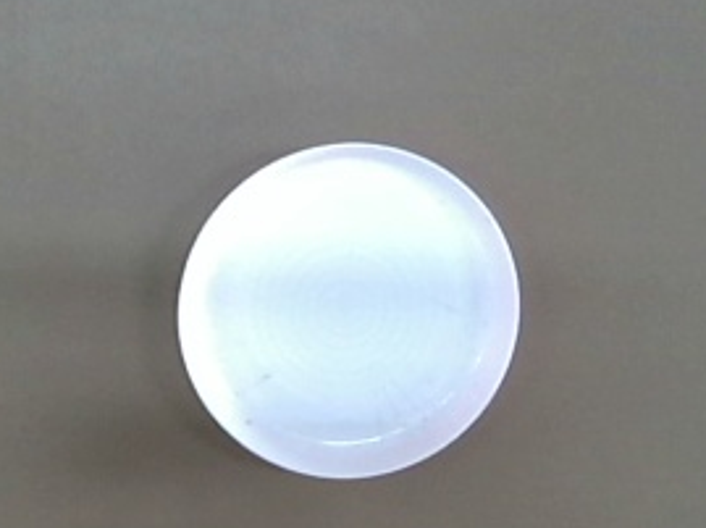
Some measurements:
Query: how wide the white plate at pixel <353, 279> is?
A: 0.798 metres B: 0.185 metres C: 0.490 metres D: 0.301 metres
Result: B
